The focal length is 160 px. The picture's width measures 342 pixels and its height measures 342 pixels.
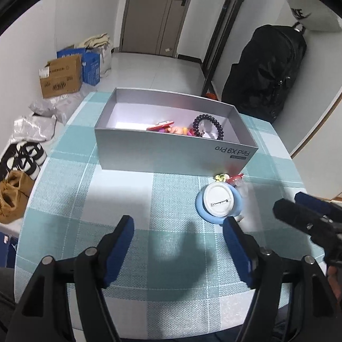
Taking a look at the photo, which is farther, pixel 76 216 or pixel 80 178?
pixel 80 178

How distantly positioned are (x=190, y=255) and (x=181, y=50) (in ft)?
8.362

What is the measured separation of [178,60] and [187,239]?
2.408m

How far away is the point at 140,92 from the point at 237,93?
17.23 inches

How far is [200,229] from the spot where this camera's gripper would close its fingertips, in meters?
0.049

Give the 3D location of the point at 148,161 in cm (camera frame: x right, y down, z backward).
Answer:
(-2.5, -1.1, -18.0)

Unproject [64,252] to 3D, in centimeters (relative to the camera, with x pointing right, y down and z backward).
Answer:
(-10.7, 7.8, -11.9)

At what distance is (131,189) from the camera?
178mm

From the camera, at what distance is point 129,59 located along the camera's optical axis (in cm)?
166.0

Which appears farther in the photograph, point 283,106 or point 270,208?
point 283,106

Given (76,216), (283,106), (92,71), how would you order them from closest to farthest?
(76,216) → (283,106) → (92,71)

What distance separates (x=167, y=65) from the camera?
166.9 cm

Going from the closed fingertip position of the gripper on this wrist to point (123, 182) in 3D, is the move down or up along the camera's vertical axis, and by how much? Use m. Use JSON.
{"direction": "up", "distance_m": 0.028}

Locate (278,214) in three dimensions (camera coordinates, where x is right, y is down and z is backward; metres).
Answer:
(0.089, 0.036, -0.109)

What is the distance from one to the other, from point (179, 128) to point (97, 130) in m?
0.112

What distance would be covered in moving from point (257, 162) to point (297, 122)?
32.3 cm

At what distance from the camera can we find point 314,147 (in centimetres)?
38.0

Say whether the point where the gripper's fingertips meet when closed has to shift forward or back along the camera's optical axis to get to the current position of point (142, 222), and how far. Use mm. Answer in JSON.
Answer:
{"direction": "forward", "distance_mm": 30}

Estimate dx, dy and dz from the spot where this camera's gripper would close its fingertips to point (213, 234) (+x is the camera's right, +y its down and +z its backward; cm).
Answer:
(4.2, 2.7, -3.3)

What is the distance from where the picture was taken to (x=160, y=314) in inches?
4.03

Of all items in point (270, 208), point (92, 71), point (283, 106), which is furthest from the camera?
point (92, 71)

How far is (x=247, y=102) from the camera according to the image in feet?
1.558

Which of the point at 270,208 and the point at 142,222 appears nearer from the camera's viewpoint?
the point at 142,222

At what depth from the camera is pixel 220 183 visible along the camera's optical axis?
0.188 meters

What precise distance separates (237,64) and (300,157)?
0.446 m

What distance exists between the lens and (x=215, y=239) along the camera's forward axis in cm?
15.8

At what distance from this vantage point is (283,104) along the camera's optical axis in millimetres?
421
